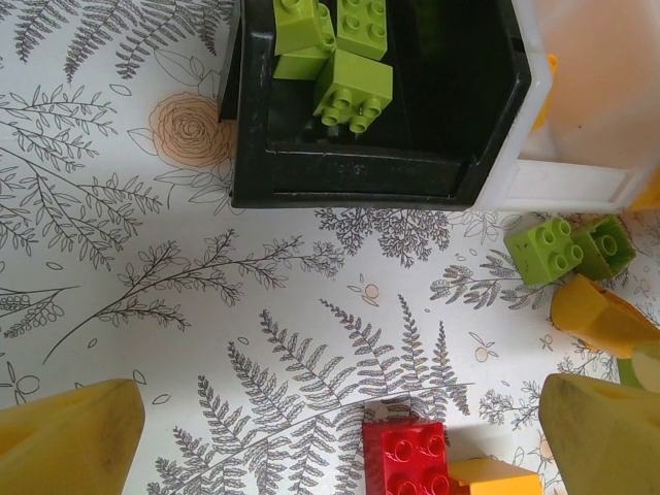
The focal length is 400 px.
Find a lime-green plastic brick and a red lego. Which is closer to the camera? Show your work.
Lime-green plastic brick: pixel (543, 253), depth ≈ 23.0 cm
Red lego: pixel (404, 451), depth ≈ 16.9 cm
Comparison: 16.9 < 23.0
Closer: red lego
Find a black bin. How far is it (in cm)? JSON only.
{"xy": [427, 154], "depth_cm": 18.3}
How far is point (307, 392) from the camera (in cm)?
18.1
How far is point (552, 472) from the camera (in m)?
0.218
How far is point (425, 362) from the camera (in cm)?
20.6
